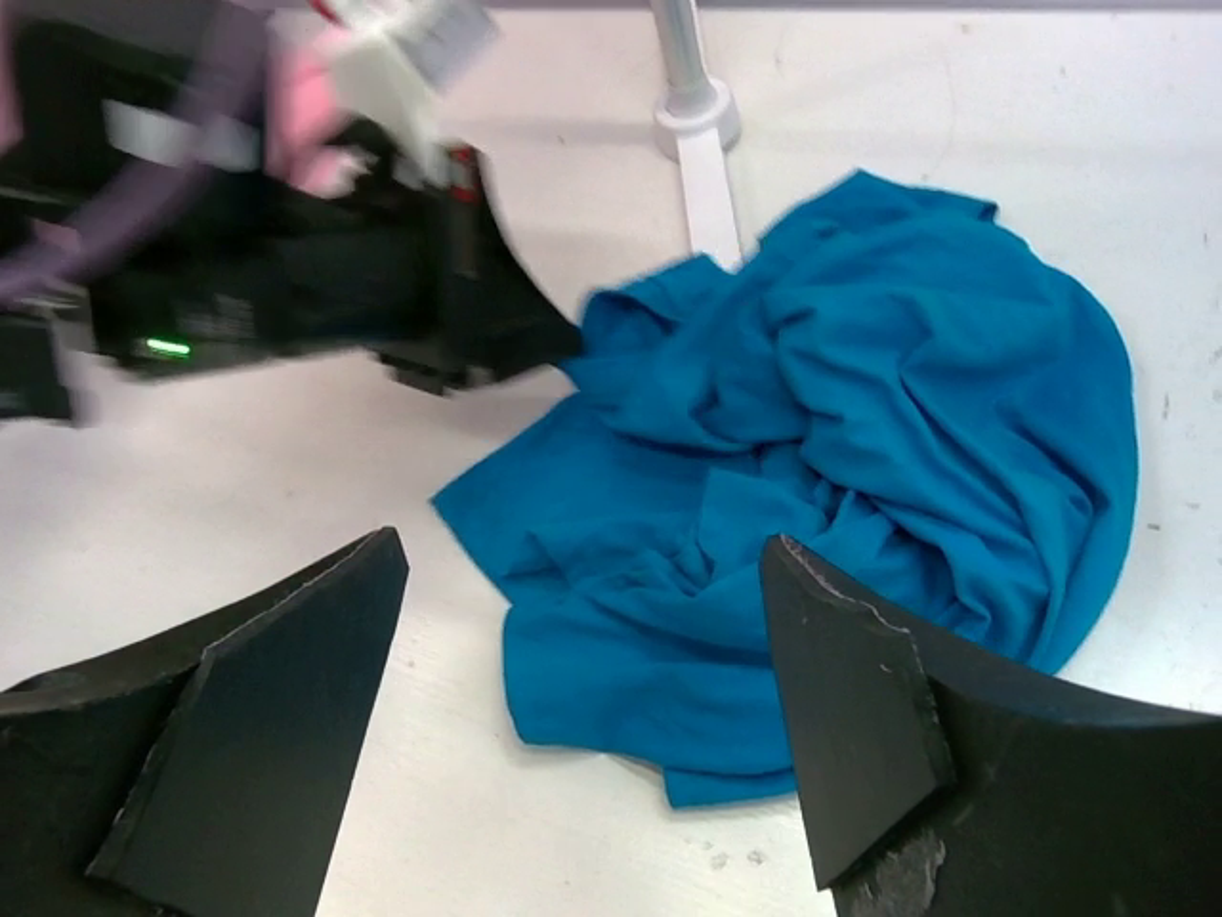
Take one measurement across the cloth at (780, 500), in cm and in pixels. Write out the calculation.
Physical size: about 33.4 cm
Endpoints: (504, 626), (1123, 346)
Size in the image = sqrt((1123 - 504)^2 + (626 - 346)^2) = 679 px
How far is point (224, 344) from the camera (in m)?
0.25
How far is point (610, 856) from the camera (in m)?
0.32
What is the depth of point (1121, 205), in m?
0.43
